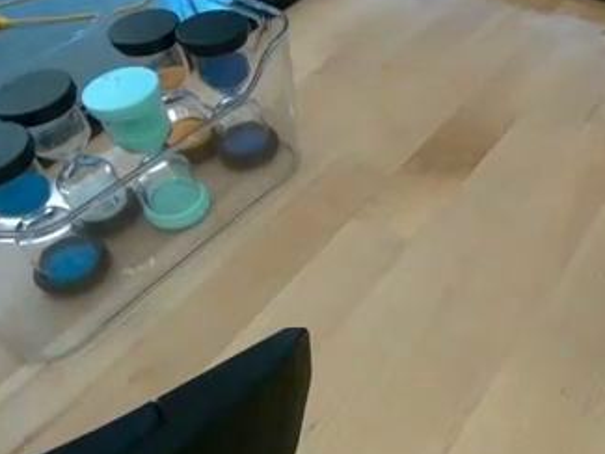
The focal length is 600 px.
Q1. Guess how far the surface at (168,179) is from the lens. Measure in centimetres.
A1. 40.2

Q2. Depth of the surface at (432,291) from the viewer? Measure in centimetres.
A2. 35.6

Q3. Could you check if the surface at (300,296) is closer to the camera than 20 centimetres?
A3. no

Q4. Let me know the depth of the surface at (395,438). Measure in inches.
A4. 11.7

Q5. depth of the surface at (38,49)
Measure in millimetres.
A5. 2602

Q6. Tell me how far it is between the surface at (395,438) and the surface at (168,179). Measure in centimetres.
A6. 21.4

